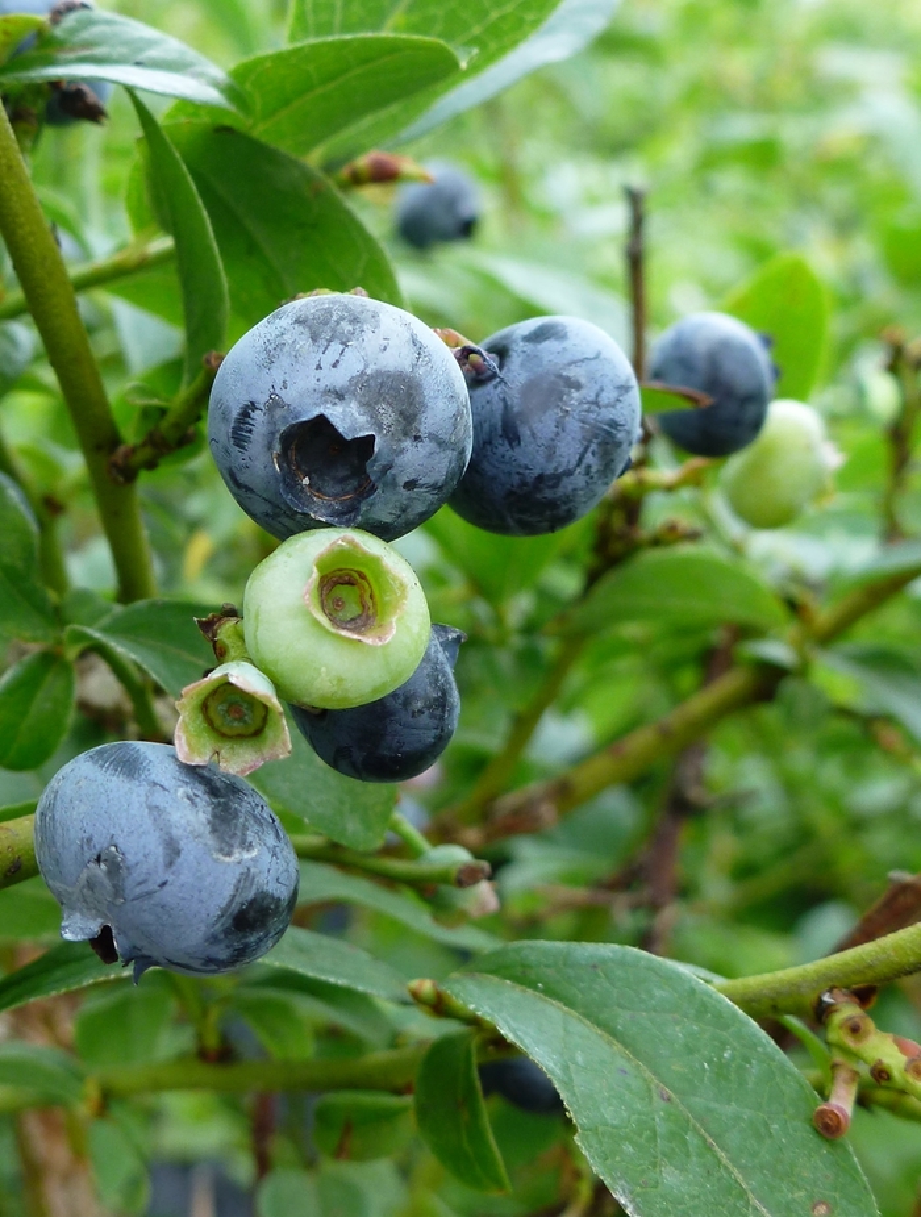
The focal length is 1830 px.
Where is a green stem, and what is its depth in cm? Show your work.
Location: (269, 1075)
Edges: (45, 1101), (416, 1067)
Size in pixels = √((416 − 45)² + (1101 − 1067)²) = 373 px
Physical size ≈ 3.1 cm
Depth = focal length × physical size / size in pixels = 1830 × 3.1 / 373 = 15.2 cm
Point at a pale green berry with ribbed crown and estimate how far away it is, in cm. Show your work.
Location: (336, 619)
Edges: (244, 600), (428, 637)
Size in pixels = √((428 − 244)² + (637 − 600)²) = 188 px
Physical size ≈ 1.0 cm
Depth = focal length × physical size / size in pixels = 1830 × 1.0 / 188 = 9.7 cm
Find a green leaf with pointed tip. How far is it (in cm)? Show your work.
Location: (188, 244)
Edges: (133, 94), (215, 349)
Size in pixels = √((215 − 133)² + (349 − 94)²) = 268 px
Physical size ≈ 1.8 cm
Depth = focal length × physical size / size in pixels = 1830 × 1.8 / 268 = 12.3 cm
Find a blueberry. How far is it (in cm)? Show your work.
Location: (165, 859)
Edges: (44, 796), (286, 925)
Size in pixels = √((286 − 44)² + (925 − 796)²) = 274 px
Physical size ≈ 1.5 cm
Depth = focal length × physical size / size in pixels = 1830 × 1.5 / 274 = 10.0 cm
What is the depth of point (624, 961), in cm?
12.0
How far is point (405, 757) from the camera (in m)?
0.112
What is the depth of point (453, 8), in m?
0.133
